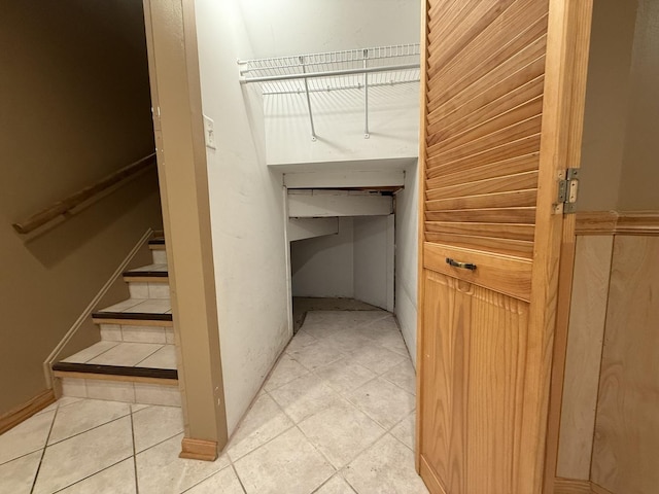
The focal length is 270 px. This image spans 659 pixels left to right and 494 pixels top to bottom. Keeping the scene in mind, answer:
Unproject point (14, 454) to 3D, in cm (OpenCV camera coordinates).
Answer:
(-136, 90, 115)

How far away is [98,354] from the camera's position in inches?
64.1

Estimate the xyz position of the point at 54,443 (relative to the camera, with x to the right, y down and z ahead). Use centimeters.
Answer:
(-126, 90, 121)

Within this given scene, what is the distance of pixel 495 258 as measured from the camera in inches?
25.6

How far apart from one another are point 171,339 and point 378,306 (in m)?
2.16

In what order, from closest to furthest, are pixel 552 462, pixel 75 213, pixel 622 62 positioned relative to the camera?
1. pixel 552 462
2. pixel 622 62
3. pixel 75 213

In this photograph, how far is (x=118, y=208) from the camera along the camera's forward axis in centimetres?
206

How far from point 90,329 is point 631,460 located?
2.66 metres

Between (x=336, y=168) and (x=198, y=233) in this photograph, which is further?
(x=336, y=168)

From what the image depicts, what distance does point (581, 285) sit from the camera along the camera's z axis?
0.84 m

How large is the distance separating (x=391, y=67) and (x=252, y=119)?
0.82 metres

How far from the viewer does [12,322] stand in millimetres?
1344

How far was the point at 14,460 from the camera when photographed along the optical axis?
3.67ft

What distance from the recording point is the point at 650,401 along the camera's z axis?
0.78 m

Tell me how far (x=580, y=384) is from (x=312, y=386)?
4.20ft

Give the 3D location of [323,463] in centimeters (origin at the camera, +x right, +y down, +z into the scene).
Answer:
(-2, 91, 111)

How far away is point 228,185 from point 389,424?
4.64 ft

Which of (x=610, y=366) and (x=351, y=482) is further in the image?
(x=351, y=482)

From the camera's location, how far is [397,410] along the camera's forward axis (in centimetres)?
142

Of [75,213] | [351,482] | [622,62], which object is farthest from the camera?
[75,213]

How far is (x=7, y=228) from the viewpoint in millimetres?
1335

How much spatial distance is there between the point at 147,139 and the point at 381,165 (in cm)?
212
